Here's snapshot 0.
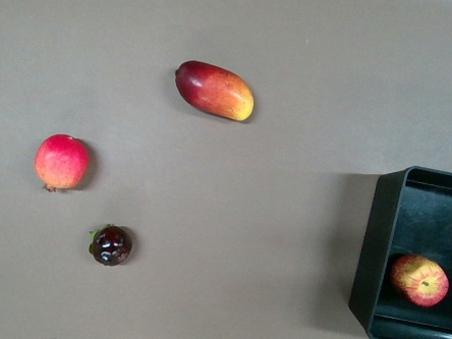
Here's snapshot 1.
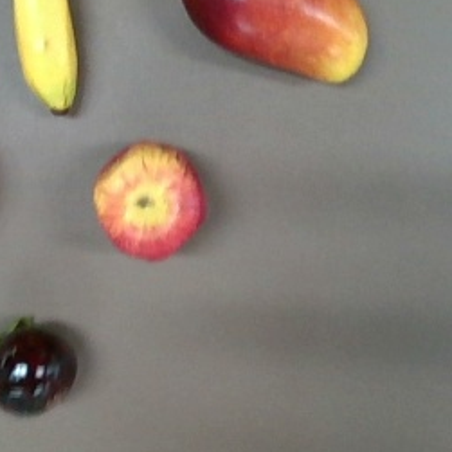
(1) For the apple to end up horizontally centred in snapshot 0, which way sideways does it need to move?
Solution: Left.
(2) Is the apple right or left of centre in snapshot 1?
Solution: Left.
